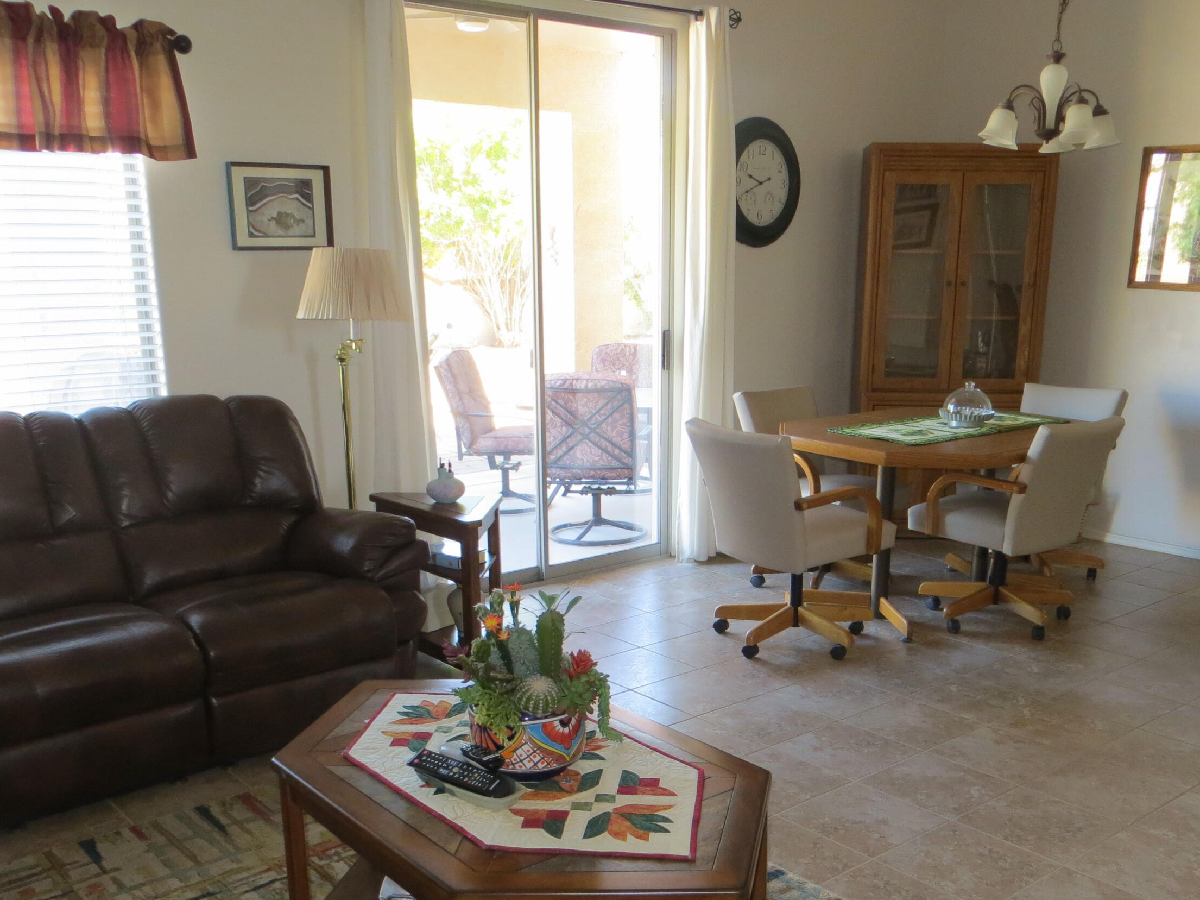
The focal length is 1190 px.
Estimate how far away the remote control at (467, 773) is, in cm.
218.4
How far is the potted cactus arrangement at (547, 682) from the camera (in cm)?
217.0
